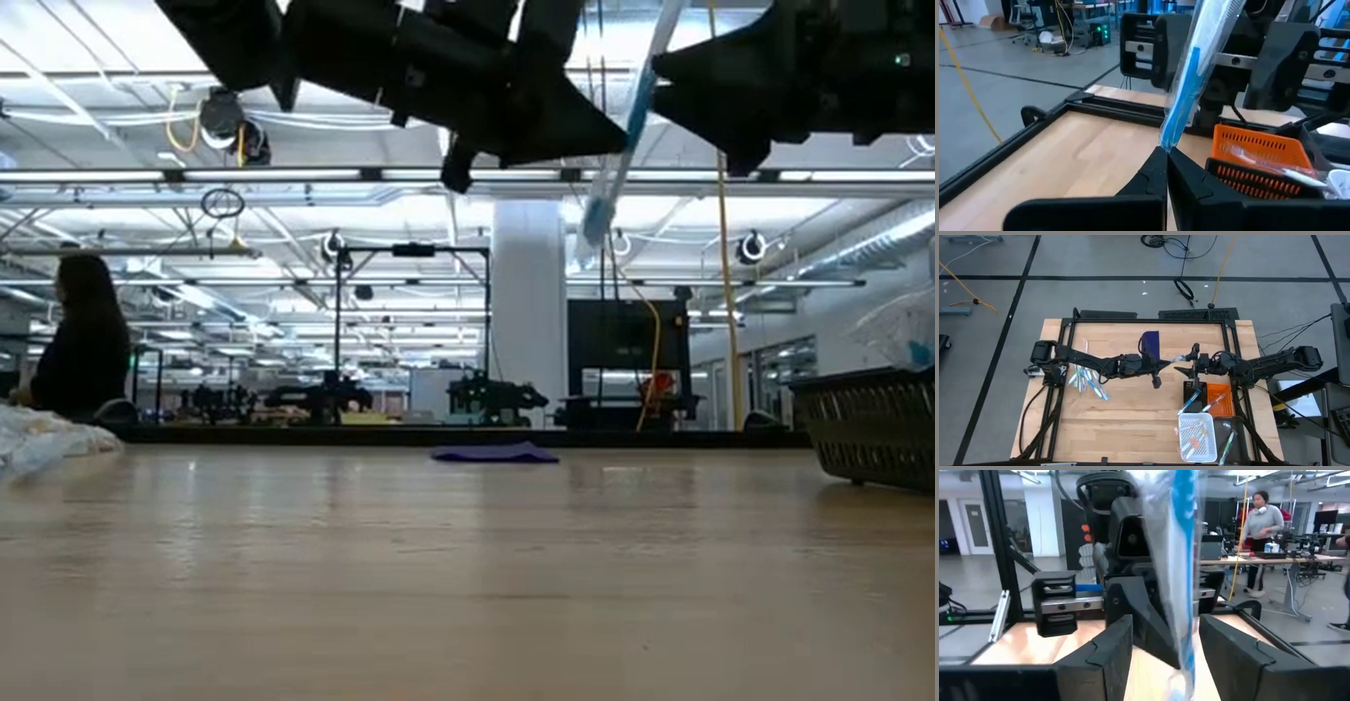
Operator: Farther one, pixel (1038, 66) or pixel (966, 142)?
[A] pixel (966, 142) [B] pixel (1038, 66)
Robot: [B] pixel (1038, 66)
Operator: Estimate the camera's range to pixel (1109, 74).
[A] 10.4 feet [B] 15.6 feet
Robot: [A] 10.4 feet
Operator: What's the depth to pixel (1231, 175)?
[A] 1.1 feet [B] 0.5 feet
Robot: [A] 1.1 feet
